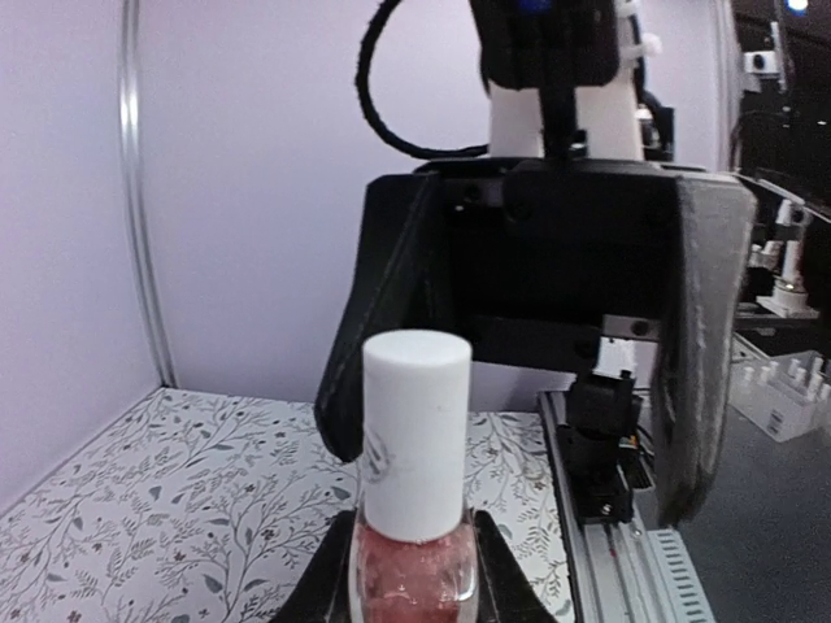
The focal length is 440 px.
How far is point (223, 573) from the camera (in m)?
0.371
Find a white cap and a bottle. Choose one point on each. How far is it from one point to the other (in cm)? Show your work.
White cap: pixel (417, 370), depth ≈ 5.6 cm
Bottle: pixel (413, 565), depth ≈ 5.9 cm
Difference in the image plane ≈ 3.1 cm
Depth difference = 5.9 − 5.6 = 0.3 cm
Total distance = √(difference in the image plane² + depth difference²) = √(3.1² + 0.3²) = 3.1 cm
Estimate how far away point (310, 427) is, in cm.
65.0
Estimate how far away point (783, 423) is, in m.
0.490
